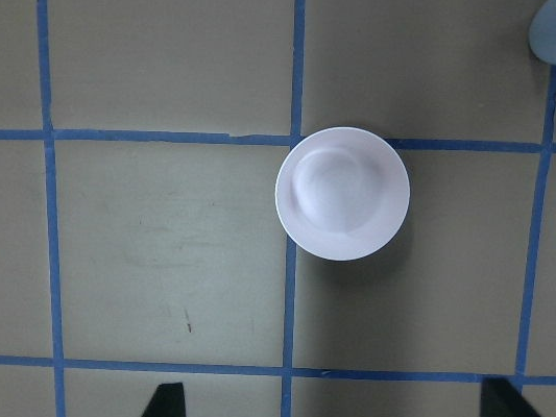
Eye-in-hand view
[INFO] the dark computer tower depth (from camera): No dark computer tower in view
